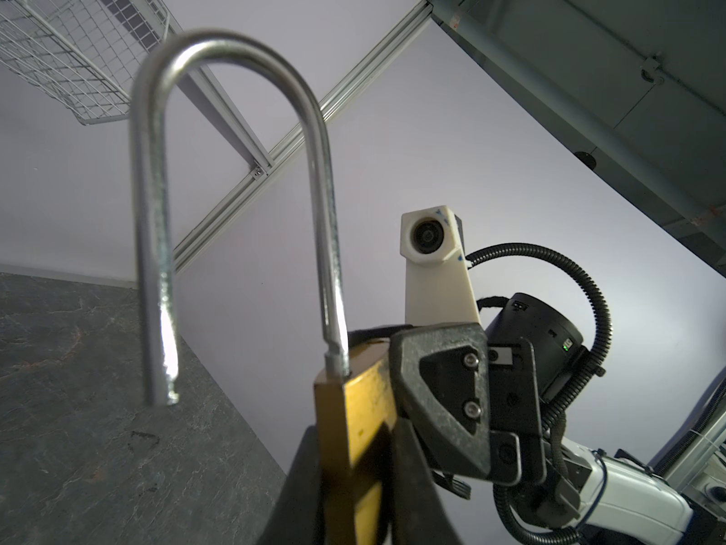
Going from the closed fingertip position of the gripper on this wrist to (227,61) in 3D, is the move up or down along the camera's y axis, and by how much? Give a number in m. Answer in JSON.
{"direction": "up", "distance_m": 0.094}

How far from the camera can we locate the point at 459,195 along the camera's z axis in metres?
0.738

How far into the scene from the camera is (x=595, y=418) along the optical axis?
667 millimetres

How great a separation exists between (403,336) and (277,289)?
0.648 meters

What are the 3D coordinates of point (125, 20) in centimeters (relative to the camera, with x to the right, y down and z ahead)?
(-27.9, -27.7, 34.4)

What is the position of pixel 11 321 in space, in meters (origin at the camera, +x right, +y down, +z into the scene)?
(-0.442, 0.057, 0.366)

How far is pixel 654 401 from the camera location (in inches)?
26.21

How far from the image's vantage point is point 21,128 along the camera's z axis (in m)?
0.352

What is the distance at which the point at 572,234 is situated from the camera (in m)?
0.718

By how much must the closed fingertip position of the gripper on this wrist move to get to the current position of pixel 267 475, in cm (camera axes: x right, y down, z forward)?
(-17.1, 29.5, 45.9)

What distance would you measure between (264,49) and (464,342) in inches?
5.24

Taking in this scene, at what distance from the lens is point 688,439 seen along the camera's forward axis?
630 mm

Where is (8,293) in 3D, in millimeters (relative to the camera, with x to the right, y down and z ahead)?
(-475, 26, 390)

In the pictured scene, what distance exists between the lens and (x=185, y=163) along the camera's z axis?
570mm

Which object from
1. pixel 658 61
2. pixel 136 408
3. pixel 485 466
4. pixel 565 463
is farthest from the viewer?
pixel 658 61

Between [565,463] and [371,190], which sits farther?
[371,190]

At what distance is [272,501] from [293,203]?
56.7cm

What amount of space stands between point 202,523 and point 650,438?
2.760 feet

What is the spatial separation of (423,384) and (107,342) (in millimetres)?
557

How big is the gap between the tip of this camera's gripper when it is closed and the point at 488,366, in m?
0.104

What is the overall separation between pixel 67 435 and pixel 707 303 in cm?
113.0

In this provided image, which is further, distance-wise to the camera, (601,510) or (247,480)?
(247,480)

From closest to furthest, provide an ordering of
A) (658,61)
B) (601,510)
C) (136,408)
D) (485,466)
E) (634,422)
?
(485,466), (601,510), (136,408), (634,422), (658,61)

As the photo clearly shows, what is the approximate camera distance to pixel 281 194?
2.448ft

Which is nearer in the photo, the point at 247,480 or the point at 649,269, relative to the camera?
the point at 247,480

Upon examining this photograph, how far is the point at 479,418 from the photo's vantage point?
14.0cm

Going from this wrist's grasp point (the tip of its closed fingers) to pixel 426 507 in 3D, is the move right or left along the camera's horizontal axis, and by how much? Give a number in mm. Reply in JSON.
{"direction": "right", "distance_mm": 18}
